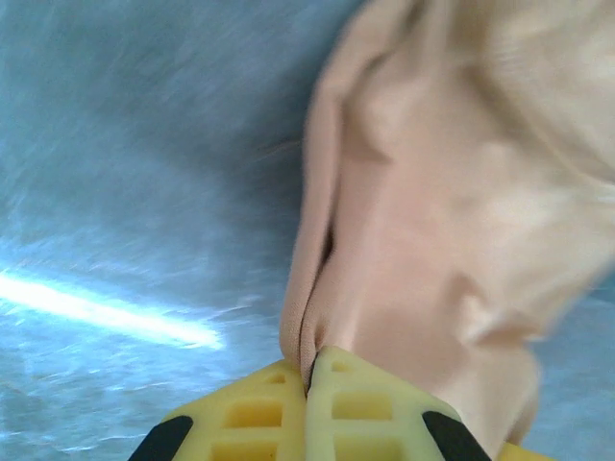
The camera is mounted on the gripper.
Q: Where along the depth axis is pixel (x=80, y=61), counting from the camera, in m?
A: Somewhere near 0.102 m.
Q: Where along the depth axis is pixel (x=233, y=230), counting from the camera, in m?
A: Somewhere near 0.139 m.
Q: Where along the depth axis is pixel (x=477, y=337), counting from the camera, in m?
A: Somewhere near 0.201 m.
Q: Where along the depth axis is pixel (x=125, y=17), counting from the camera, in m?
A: Somewhere near 0.102 m.
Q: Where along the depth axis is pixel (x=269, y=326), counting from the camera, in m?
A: Somewhere near 0.163 m.
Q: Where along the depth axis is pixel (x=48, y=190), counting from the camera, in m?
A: Somewhere near 0.111 m.
